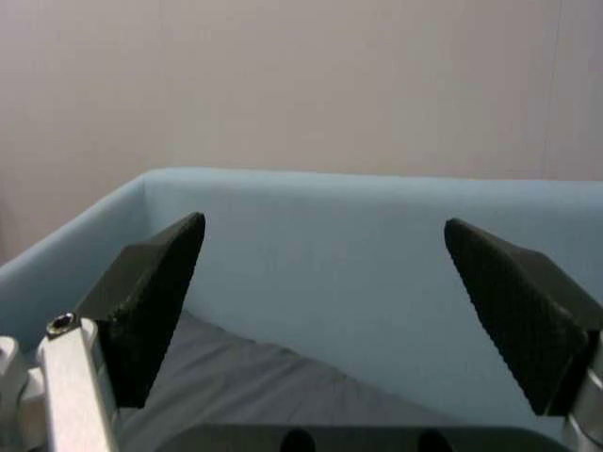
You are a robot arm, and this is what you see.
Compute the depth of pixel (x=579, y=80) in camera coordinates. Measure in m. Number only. 0.592
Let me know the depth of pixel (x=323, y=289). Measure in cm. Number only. 80.4
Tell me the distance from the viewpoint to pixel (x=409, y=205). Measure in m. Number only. 0.672
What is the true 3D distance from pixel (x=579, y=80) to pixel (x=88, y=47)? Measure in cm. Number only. 165.0
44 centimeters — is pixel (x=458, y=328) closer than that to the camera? no
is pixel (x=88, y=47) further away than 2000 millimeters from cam no
